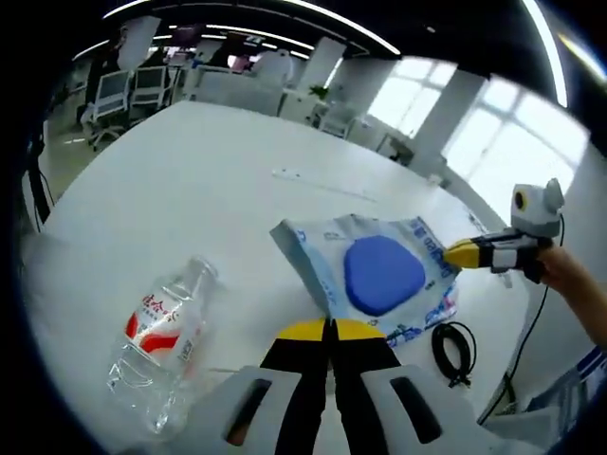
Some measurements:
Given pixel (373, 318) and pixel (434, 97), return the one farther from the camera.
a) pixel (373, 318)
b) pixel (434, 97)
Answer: b
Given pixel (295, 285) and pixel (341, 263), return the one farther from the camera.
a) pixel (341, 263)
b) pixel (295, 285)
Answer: b
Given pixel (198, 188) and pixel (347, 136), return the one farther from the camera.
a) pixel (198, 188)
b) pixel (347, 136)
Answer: b
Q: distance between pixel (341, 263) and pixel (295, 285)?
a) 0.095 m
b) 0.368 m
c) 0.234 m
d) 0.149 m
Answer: a
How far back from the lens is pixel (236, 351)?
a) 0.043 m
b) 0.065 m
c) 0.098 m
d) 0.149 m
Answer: d
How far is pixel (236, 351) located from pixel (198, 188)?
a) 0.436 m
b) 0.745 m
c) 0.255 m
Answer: c
